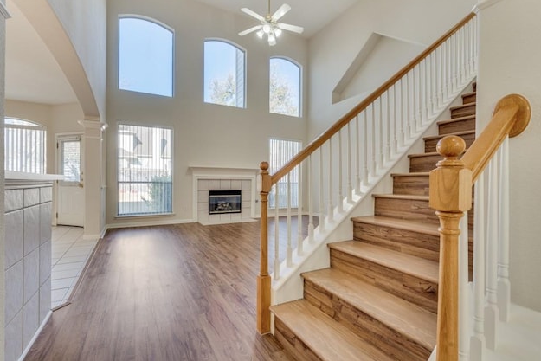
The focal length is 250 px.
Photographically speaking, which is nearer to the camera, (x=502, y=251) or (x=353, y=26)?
(x=502, y=251)

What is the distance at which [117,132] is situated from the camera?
5299mm

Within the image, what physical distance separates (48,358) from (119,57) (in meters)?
5.51

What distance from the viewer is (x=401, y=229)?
1796 millimetres

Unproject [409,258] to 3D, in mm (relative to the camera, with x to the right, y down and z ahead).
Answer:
(901, 504, 1652)

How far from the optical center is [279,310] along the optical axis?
5.66 feet

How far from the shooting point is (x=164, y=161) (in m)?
5.79

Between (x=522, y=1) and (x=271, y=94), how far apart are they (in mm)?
6264

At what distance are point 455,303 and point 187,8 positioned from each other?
23.6ft

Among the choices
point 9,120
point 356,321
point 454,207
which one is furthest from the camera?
point 9,120

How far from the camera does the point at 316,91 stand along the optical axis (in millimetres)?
7272

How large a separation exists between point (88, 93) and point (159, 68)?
2733 millimetres

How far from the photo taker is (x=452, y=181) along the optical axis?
71 centimetres

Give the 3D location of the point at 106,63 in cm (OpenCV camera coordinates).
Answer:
(-329, -235, 510)

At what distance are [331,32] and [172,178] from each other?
5.54 m

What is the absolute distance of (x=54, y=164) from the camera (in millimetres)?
5712

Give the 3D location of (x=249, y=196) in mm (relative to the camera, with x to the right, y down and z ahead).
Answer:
(-534, 423, 6539)

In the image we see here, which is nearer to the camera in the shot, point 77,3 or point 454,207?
point 454,207

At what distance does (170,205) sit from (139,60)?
3263 millimetres

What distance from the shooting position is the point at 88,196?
4.28 metres

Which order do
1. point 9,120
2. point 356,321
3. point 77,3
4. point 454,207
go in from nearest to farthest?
1. point 454,207
2. point 356,321
3. point 77,3
4. point 9,120

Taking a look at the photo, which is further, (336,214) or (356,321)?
(336,214)

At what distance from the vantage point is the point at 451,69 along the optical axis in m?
3.15
